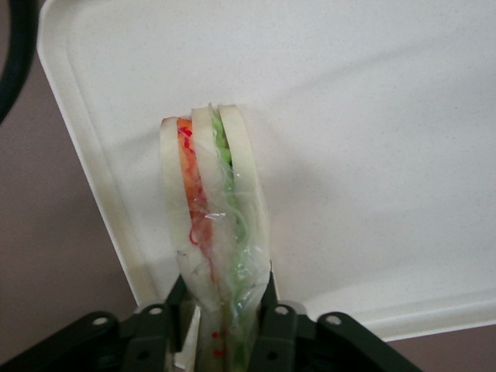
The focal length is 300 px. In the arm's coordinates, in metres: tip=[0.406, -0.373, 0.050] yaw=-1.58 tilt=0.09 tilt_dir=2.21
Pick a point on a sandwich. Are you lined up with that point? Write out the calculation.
Sandwich: at (213, 225)
Going straight down, the gripper lands at: (227, 286)
Offset right in the image ≈ -0.002 m
Offset up in the image ≈ 0.042 m
Image right, in the arm's axes = (cos(yaw), sin(yaw)) = (cos(-1.58), sin(-1.58)) = (-0.009, -1.000)
Image up, in the arm's axes = (-sin(yaw), cos(yaw)) = (1.000, -0.009)
Move = offset right · image right + offset up · image up = -0.002 · (-0.009, -1.000) + 0.042 · (1.000, -0.009) = (0.042, 0.002) m
Goal = tip + move = (0.406, -0.373) + (0.042, 0.002) = (0.448, -0.371) m
Distance to move = √(0.042² + 0.002²) = 0.042 m
Lined up (within 0.02 m)? 0.042 ≥ 0.02, so no
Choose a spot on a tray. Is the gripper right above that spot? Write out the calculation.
Tray: at (372, 155)
Going straight down, the gripper lands at: (227, 286)
Offset right in the image ≈ 0.086 m
Offset up in the image ≈ 0.066 m
Image right, in the arm's axes = (cos(yaw), sin(yaw)) = (cos(-1.58), sin(-1.58)) = (-0.009, -1.000)
Image up, in the arm's axes = (-sin(yaw), cos(yaw)) = (1.000, -0.009)
Move = offset right · image right + offset up · image up = 0.086 · (-0.009, -1.000) + 0.066 · (1.000, -0.009) = (0.065, -0.087) m
Goal = tip + move = (0.406, -0.373) + (0.065, -0.087) = (0.471, -0.460) m
Distance to move = √(0.065² + (-0.087)²) = 0.109 m
Lined up (within 0.02 m)? 0.109 ≥ 0.02, so no
